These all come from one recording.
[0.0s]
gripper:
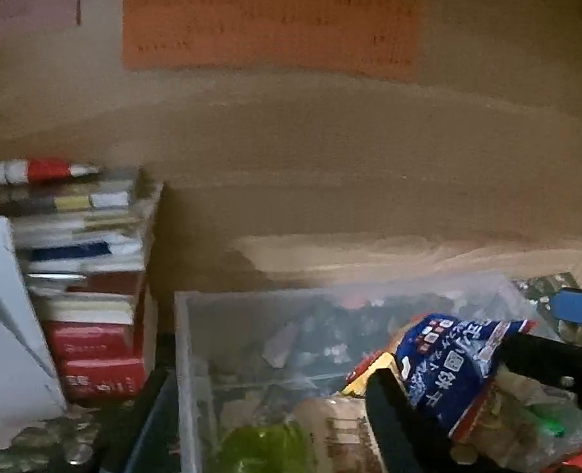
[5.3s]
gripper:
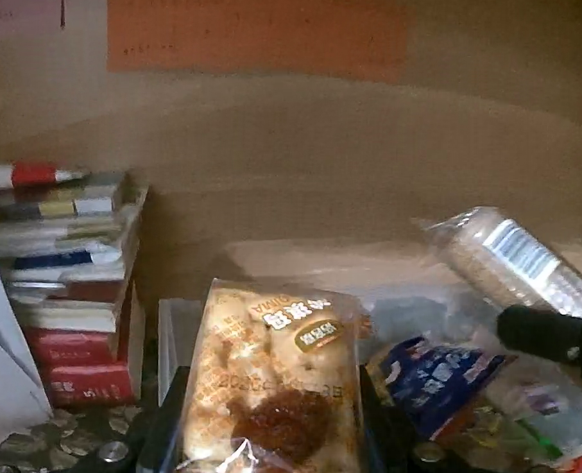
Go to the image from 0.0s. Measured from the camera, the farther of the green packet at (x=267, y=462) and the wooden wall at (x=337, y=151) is the wooden wall.
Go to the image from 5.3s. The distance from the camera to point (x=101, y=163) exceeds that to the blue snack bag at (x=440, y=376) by 3.9 centimeters.
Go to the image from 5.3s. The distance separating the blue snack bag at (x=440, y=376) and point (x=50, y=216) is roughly 24.9 centimeters.
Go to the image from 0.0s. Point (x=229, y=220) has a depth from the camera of 30.4 centimeters.
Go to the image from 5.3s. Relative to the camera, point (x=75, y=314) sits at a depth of 19.4 centimeters.
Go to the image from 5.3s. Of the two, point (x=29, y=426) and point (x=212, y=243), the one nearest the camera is point (x=29, y=426).
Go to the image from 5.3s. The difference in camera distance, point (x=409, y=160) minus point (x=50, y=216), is 10.4 centimeters.
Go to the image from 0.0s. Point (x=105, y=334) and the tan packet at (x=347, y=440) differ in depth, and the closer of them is the tan packet at (x=347, y=440).
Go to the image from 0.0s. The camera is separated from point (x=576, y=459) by 12.8 centimeters.
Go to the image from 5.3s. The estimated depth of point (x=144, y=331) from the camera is 29.5 centimeters.
